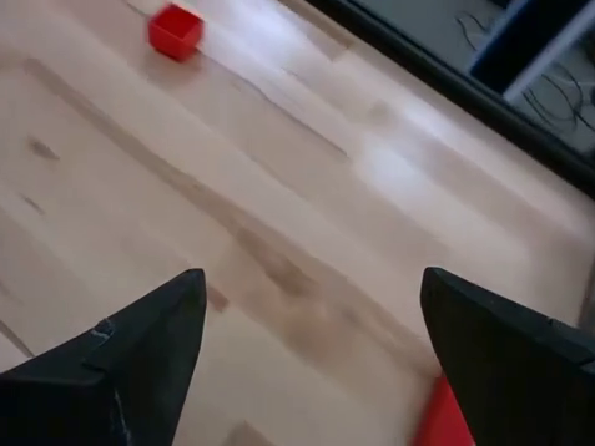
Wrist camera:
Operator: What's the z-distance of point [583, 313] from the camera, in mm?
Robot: 293 mm
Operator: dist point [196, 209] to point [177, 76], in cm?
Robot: 12 cm
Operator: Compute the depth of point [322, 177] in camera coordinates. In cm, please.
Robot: 30 cm
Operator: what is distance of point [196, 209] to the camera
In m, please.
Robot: 0.26 m
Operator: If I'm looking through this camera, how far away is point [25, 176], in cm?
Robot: 24 cm
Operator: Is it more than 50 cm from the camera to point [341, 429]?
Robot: No
